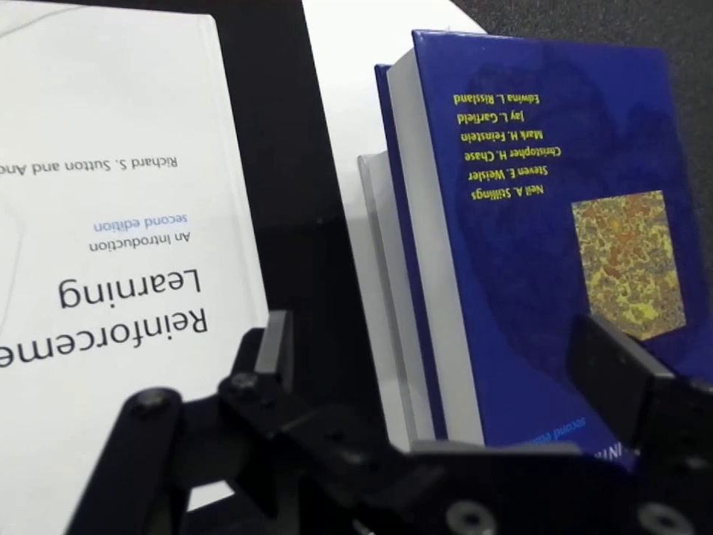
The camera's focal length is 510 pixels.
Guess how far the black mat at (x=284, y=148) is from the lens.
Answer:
31.2 cm
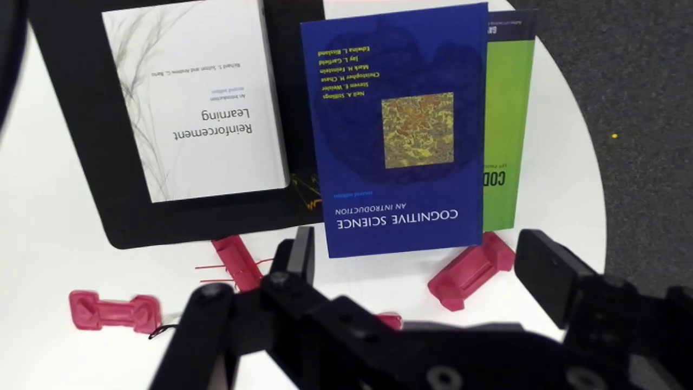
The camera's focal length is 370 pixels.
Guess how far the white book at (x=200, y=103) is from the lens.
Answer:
46.9 cm
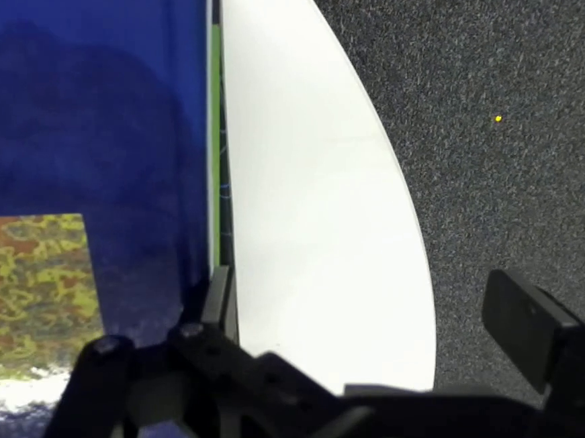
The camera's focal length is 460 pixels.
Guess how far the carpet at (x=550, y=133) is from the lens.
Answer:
118.7 cm
